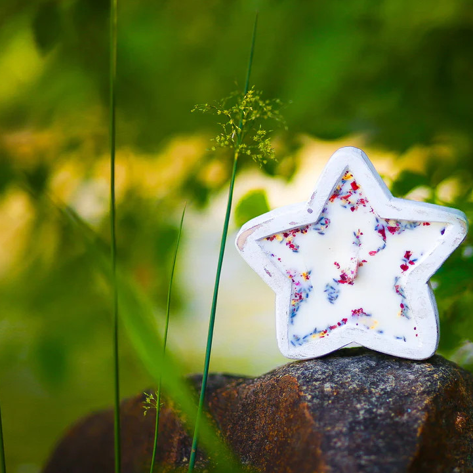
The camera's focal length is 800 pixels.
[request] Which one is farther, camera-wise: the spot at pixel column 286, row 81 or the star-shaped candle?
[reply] spot at pixel column 286, row 81
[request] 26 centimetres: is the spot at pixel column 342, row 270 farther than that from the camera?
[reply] Yes.
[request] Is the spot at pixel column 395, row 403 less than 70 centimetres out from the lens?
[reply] Yes.
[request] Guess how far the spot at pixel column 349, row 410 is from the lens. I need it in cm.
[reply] 46.4
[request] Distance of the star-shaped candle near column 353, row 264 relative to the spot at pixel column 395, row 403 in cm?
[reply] 9.8
